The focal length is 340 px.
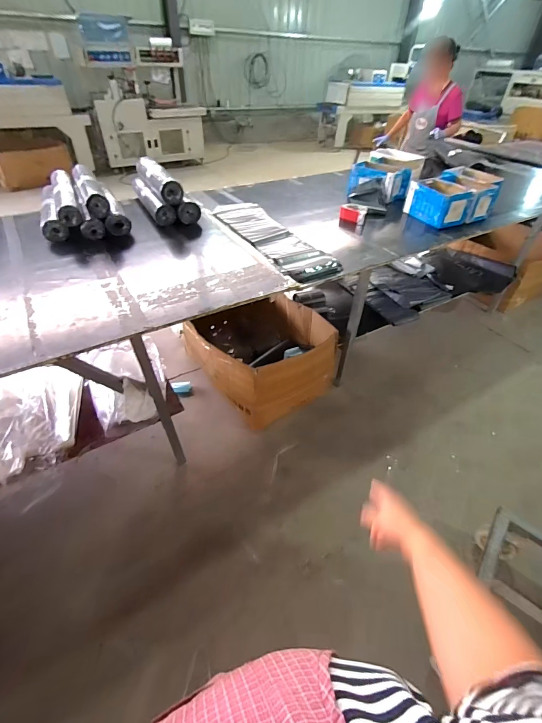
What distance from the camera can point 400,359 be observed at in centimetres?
233.2

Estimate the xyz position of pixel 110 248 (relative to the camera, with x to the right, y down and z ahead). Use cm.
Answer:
(-66.6, -46.7, 142.8)

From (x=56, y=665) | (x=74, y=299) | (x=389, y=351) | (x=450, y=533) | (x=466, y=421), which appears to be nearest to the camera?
(x=74, y=299)

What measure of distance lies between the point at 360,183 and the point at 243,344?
3.894ft

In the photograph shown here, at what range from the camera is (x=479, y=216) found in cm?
187.9

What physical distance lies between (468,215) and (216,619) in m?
2.203

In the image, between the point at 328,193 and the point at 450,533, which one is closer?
the point at 450,533

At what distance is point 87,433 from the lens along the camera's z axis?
54.63 inches

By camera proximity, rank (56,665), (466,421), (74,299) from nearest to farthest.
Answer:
(74,299)
(56,665)
(466,421)

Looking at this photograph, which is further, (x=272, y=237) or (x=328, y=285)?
(x=328, y=285)

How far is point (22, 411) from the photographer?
1.291 meters

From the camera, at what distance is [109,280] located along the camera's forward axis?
4.003ft

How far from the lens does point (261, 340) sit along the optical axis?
2.175 m

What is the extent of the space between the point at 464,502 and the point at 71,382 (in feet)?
6.063

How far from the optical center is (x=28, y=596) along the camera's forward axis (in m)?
1.351

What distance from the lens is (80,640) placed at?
129.5cm

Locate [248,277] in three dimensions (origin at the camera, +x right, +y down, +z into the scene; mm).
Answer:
(-83, -307, 1262)

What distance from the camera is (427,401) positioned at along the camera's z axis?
1957mm

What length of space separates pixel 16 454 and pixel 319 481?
3.943ft

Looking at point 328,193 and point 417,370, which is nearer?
point 328,193

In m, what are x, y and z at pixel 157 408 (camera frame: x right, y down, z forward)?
(-0.432, 0.179, 1.317)

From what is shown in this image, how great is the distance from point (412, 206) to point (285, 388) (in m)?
1.226

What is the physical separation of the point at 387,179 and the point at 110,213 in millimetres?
1503
